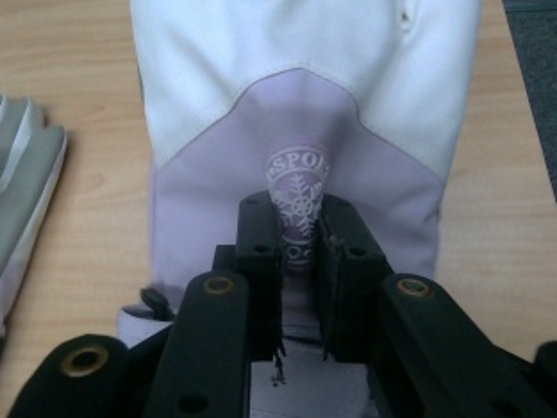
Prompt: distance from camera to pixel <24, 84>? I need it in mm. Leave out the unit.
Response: 315

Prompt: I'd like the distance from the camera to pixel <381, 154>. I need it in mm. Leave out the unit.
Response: 120

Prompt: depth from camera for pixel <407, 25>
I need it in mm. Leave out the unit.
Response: 121

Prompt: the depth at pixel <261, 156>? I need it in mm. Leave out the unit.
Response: 109

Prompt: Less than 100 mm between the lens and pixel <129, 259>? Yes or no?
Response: No.

